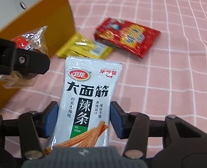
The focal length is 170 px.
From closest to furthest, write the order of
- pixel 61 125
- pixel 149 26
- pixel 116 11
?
pixel 61 125
pixel 149 26
pixel 116 11

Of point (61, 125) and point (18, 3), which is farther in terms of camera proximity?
point (18, 3)

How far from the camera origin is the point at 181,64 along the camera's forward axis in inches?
11.27

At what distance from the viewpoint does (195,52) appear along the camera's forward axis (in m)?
0.295

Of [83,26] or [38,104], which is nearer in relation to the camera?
[38,104]

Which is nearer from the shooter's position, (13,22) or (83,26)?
(13,22)

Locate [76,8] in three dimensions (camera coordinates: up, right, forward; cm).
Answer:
(20.2, -7.0, 42.6)

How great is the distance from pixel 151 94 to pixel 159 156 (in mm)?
206

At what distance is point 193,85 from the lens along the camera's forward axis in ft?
0.843

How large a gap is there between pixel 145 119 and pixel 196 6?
17.73 inches

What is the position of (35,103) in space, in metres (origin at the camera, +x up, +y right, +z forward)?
(-0.033, -0.109, 0.264)

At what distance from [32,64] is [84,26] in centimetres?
28.4

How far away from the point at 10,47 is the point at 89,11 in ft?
1.215

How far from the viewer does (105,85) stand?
0.155 m

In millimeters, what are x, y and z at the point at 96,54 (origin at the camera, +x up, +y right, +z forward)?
(52, -11, 300)

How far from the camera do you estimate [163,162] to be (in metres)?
0.056

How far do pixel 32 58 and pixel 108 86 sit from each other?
0.071m

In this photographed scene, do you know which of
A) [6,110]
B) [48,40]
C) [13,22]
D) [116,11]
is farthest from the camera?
[116,11]

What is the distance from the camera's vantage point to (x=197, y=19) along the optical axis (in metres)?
0.361

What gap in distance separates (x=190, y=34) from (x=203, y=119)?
0.645ft

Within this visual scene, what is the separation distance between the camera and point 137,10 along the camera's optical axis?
39.6cm

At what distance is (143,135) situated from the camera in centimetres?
7.6

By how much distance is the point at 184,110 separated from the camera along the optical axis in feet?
0.759
